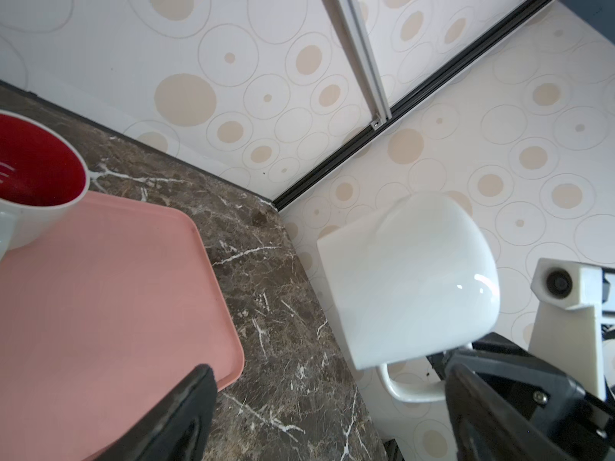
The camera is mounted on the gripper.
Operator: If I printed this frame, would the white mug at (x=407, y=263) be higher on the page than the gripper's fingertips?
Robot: Yes.
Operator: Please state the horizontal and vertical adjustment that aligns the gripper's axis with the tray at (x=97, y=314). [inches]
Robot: Left by 9.3 inches and down by 4.1 inches.
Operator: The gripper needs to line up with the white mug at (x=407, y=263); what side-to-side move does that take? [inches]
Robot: Right by 1.7 inches.
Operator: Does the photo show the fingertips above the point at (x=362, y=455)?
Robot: Yes.
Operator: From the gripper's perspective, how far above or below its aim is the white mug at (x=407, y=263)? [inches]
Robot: Up by 0.5 inches.
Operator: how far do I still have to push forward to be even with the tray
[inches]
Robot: 5.6 inches.
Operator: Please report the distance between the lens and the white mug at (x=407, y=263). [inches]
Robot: 5.4 inches.
